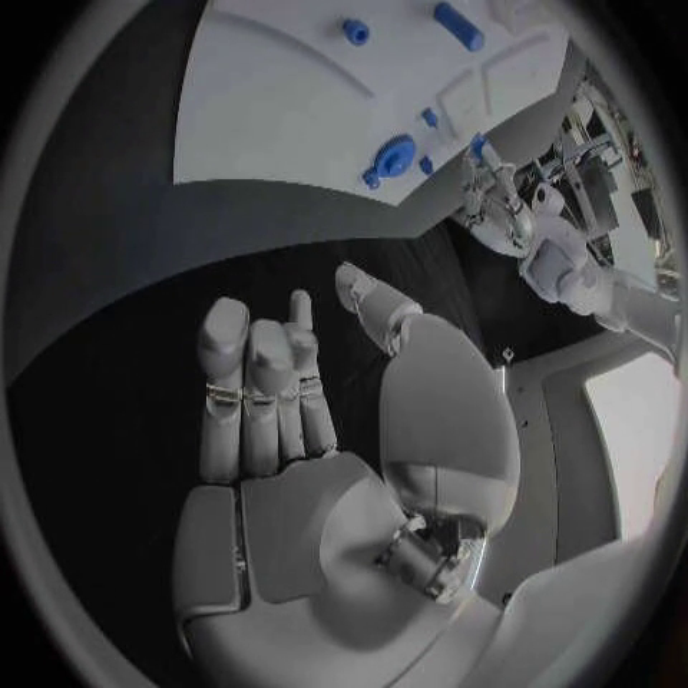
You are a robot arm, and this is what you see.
what is distance of pixel (498, 298) to the camera
Report lengths in centimeters. Just the number.
245.6
Relative to the camera, is pixel (422, 148) nearer than pixel (234, 158)? Reply YES or NO.
NO
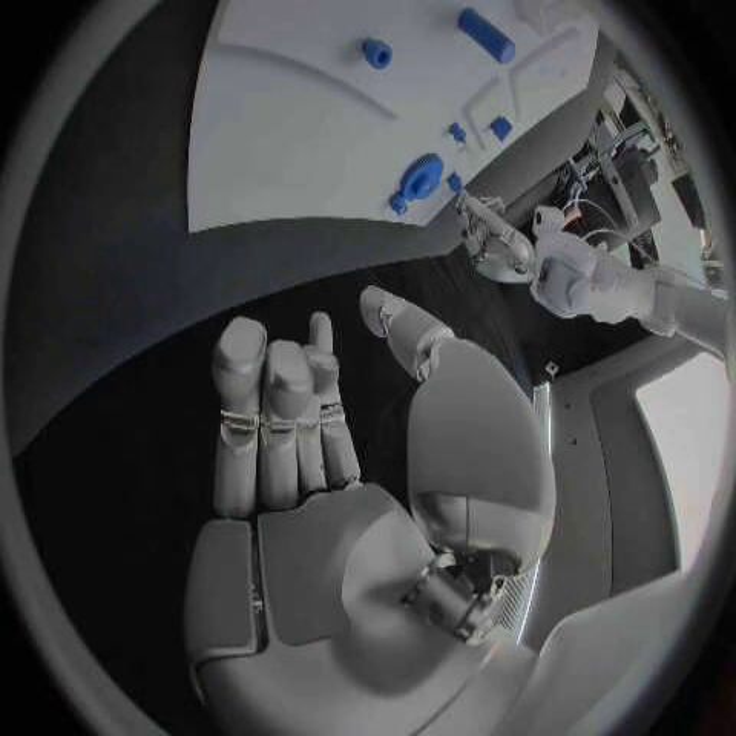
what is distance of pixel (364, 250) to the camera
Report lengths in centimeters. Just the number.
35.8
Relative to the camera, is pixel (307, 175) nearer than pixel (281, 223)? Reply YES or NO.
YES
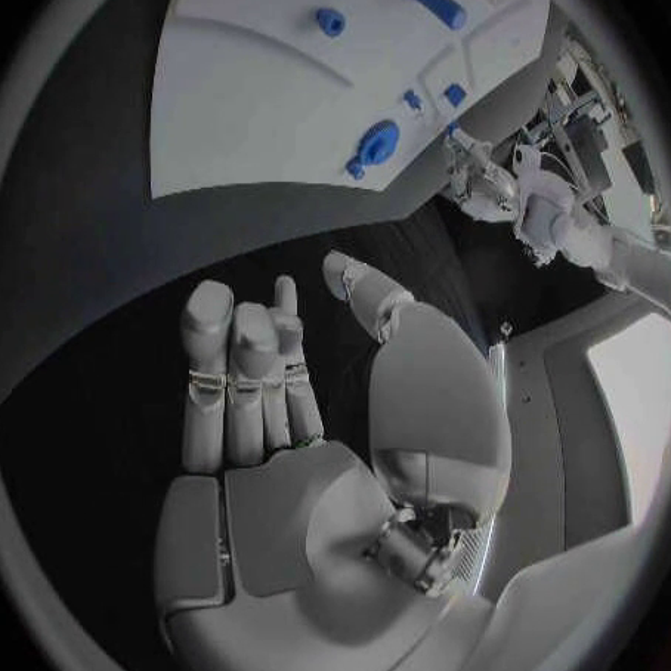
what is distance of pixel (170, 247) to the camera
Report lengths in centimeters. Just the number.
16.5
Relative to the camera, is pixel (348, 113) nearer than pixel (212, 213)? Reply YES or NO.
YES
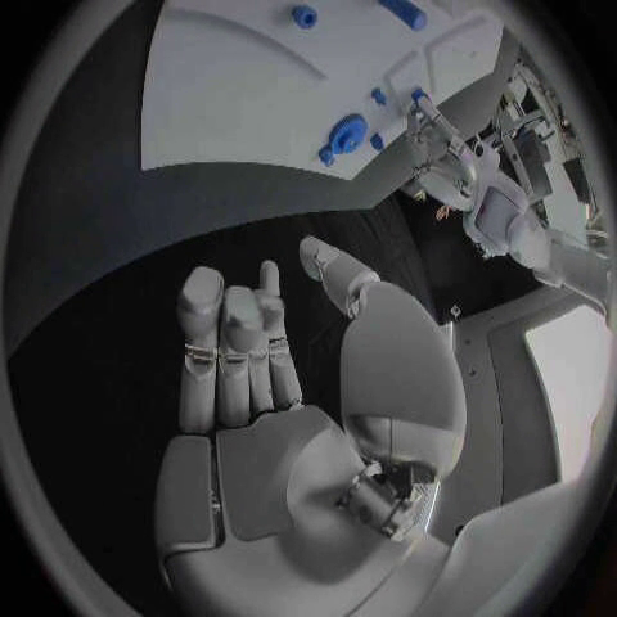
what is distance of pixel (408, 172) to the camera
Report lengths in centimeters. Just the number.
51.4
Relative to the camera, is pixel (372, 201) nearer than pixel (339, 154)? Reply YES or NO.
NO
